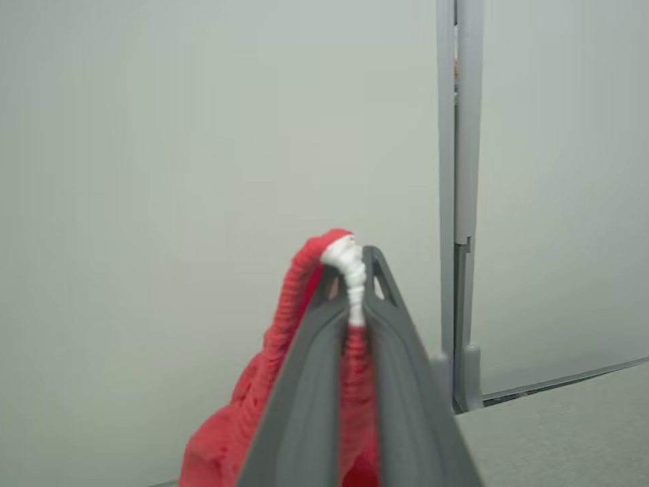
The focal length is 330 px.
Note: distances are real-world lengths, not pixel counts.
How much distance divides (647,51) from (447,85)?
0.377 m

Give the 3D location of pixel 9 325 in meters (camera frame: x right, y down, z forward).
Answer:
(-0.547, 0.143, 0.618)

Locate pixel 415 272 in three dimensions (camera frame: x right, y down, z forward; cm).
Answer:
(17.5, 5.6, 62.2)

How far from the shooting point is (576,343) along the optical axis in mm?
717

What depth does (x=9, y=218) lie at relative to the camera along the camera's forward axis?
0.552 m

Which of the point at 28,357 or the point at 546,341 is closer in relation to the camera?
the point at 28,357

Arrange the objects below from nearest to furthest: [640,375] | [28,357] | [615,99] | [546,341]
[640,375]
[615,99]
[28,357]
[546,341]

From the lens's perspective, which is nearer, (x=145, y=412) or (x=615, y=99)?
(x=615, y=99)

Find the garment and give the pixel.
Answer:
(249,392)

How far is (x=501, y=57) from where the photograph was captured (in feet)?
1.615

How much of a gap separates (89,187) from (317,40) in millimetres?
413

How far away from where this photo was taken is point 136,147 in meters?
0.524

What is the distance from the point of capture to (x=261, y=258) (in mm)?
595

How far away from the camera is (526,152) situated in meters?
0.549

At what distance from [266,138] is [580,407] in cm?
58.8

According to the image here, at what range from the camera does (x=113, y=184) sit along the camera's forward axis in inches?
21.31

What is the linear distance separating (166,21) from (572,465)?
75.3 centimetres

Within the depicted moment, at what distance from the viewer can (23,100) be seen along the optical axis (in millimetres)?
494
